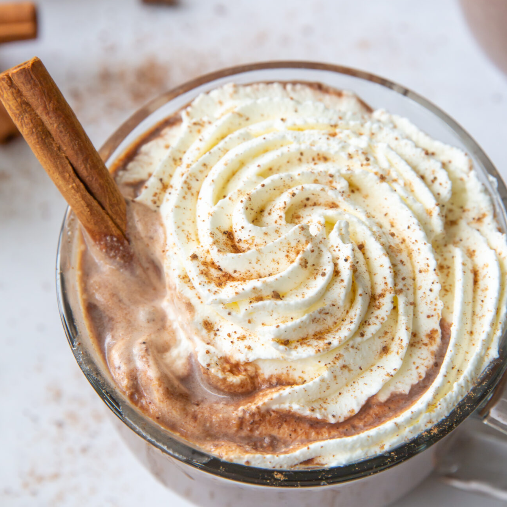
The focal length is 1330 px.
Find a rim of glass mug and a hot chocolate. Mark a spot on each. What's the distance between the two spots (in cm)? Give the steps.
Rim of glass mug: at (252, 472), depth ≈ 23.4 cm
Hot chocolate: at (299, 276), depth ≈ 24.4 cm
Offset in the image plane ≈ 3.5 cm
Depth offset = 24.4 - 23.4 = 1.0 cm
Distance = sqrt(offset in the image plane^2 + depth offset^2) = sqrt(3.5^2 + 1.0^2) = 3.6 cm
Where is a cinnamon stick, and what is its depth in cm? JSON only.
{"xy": [65, 151], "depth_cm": 25.4}
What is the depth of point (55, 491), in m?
0.299
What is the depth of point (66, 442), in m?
0.304
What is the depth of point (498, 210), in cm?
26.2
